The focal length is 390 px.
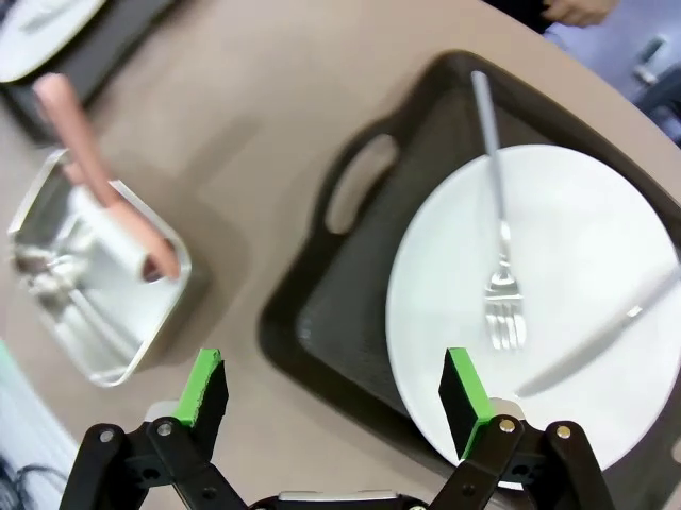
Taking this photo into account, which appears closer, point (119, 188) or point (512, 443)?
point (512, 443)

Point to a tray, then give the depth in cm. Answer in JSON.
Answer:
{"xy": [319, 319], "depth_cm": 27.8}

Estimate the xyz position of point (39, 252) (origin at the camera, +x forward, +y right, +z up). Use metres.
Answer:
(0.287, -0.286, 0.008)

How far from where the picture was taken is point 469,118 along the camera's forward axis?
293 millimetres

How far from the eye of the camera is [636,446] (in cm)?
23.7

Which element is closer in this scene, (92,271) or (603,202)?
(603,202)

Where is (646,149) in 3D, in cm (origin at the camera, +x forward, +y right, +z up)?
(28.3, 29.7, 10.9)

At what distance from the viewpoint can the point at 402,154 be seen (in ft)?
0.961

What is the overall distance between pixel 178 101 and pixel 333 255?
20.6cm

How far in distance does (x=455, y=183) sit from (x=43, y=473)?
1809mm

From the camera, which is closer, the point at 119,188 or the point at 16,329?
the point at 119,188

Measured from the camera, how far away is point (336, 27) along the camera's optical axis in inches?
12.47

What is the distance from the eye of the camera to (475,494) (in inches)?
2.77

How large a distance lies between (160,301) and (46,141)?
0.755ft

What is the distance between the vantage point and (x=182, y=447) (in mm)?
82

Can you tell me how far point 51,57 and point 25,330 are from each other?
0.338 m

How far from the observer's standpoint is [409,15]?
316 millimetres

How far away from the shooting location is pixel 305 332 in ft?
0.909
